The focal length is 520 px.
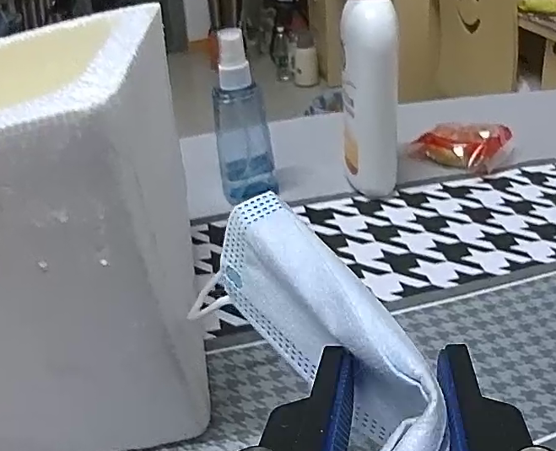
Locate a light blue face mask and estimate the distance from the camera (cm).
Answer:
(305, 290), 13.0 cm

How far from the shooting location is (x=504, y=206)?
0.35 meters

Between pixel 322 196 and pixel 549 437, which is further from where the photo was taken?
pixel 322 196

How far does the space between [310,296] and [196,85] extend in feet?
9.98

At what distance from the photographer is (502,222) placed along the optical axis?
0.34 metres

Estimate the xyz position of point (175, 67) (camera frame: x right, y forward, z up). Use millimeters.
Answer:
(-723, 3377, 1055)

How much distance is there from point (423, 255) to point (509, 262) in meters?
0.05

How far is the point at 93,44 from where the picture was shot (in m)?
0.27

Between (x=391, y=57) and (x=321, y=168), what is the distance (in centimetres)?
12.4

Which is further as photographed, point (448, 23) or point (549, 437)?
point (448, 23)

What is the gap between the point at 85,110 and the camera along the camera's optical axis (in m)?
0.14

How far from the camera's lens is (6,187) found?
5.66 inches

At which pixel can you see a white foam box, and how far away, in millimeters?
(2, 231), 151 millimeters

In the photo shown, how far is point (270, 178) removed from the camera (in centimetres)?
39.3

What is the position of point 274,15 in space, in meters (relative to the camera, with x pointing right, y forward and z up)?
(-0.063, 3.051, 1.292)

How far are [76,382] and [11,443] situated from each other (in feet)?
0.21

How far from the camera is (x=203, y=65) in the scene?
3342mm

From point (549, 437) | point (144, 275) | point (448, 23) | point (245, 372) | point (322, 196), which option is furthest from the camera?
point (448, 23)

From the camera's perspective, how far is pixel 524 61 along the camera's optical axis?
105.5 centimetres
